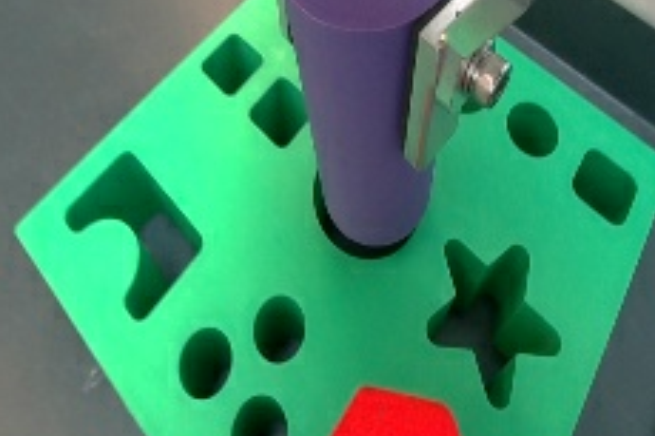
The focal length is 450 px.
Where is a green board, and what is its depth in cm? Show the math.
Pixel: (237, 240)
Endpoints: (71, 174), (593, 372)
Size in the image = √((593 − 71)² + (372 − 174)²) = 558 px
True size ≈ 24.8 cm
Depth = focal length × true size ÷ size in the image = 450 × 24.8 ÷ 558 = 20.0 cm
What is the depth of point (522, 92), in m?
0.241
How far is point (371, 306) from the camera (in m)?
0.192
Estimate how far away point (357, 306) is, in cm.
19.2
